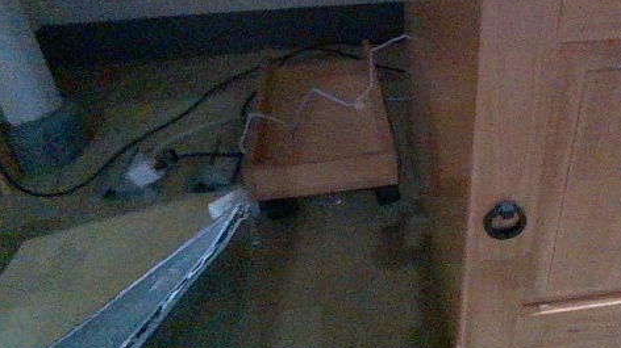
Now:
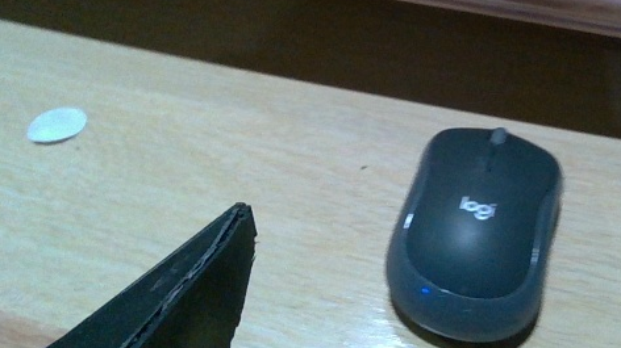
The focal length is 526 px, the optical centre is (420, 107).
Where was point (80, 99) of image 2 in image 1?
out of view
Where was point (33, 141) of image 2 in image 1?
out of view
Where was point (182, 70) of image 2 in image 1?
out of view
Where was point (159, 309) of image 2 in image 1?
on the gripper
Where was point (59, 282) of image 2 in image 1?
out of view
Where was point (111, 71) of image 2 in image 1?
out of view
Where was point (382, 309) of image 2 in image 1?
out of view
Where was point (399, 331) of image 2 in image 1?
out of view
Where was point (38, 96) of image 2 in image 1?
out of view
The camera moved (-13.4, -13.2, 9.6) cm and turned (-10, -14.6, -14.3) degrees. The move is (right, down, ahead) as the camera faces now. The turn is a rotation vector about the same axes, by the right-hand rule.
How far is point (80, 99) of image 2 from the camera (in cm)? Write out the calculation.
Same point in image 1: out of view, so can't triangulate
Depth ≈ 26.4 cm
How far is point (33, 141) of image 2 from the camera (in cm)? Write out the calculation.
Same point in image 1: out of view, so can't triangulate
Depth ≈ 24.1 cm
